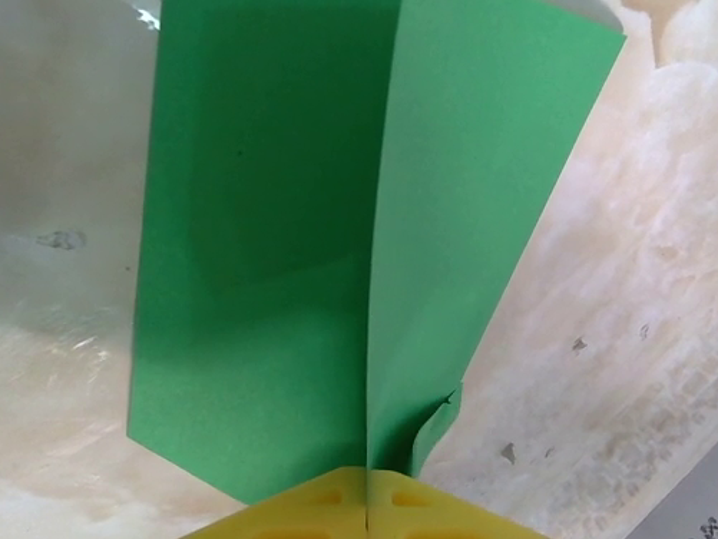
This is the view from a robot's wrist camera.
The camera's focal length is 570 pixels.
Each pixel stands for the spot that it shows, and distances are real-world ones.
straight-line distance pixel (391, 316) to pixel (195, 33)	7.2 cm.
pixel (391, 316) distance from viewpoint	12.6 cm.
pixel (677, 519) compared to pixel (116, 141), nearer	Pixel (116, 141).
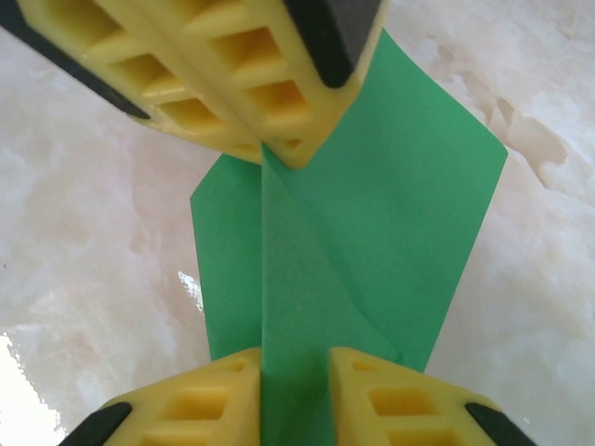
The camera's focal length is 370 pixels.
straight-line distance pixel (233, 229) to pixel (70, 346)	5.7 cm.
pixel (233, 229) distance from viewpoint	11.6 cm.
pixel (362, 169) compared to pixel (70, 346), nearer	Pixel (70, 346).
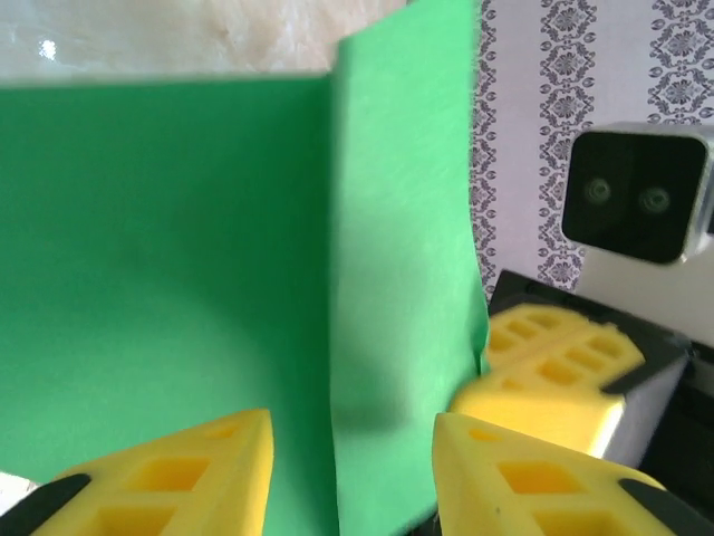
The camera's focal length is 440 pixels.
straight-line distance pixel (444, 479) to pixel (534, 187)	65.2 cm.
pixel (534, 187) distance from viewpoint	65.9 cm.
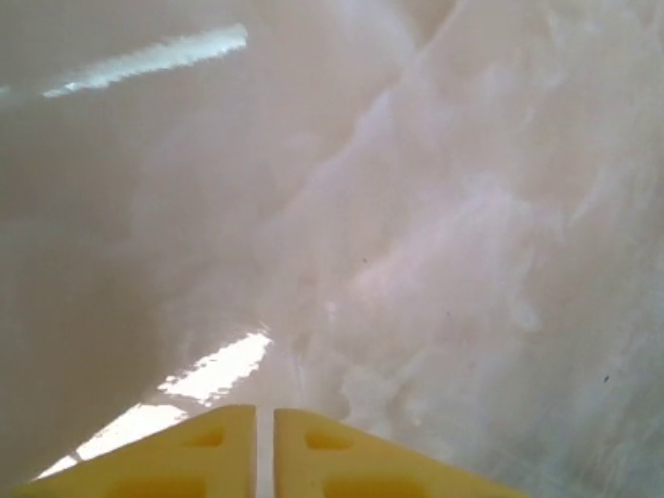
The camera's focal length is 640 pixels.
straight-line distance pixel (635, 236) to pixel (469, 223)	8.8 cm.
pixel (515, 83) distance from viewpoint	14.3 cm.
